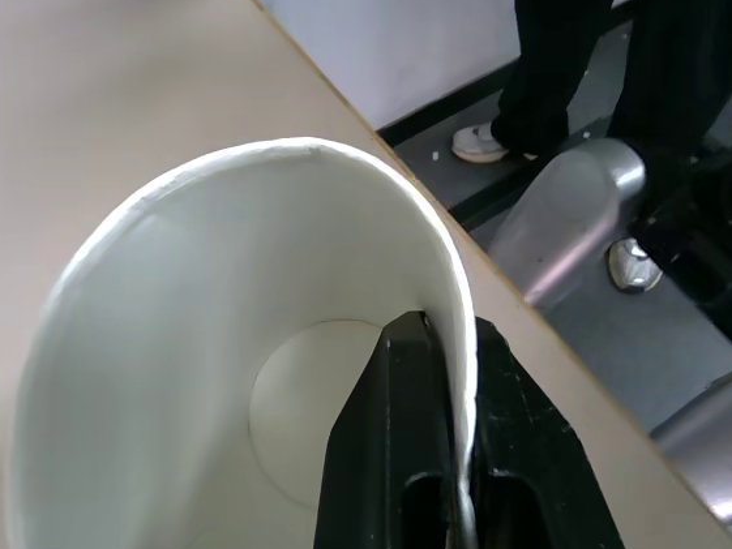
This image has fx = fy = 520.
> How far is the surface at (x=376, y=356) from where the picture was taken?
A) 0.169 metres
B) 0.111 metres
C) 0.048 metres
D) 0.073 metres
D
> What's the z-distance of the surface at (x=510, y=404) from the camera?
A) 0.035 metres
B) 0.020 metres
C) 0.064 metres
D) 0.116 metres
C
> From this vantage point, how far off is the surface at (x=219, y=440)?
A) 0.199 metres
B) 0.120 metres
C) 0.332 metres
B
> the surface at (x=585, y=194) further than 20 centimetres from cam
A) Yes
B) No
A
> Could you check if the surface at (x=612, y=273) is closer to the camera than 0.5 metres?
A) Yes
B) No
B
